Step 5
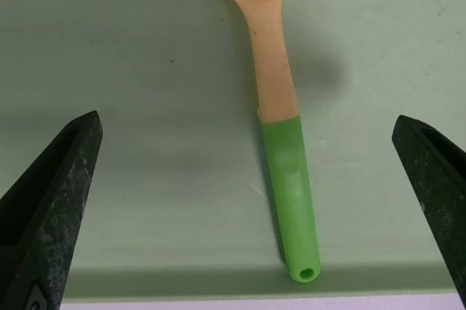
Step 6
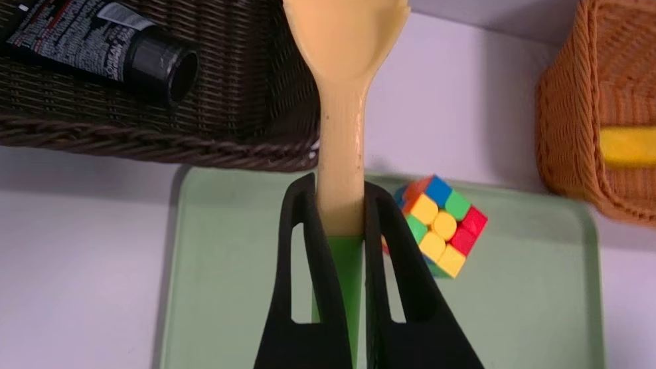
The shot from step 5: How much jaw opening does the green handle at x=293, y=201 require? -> Maybe 14 millimetres.
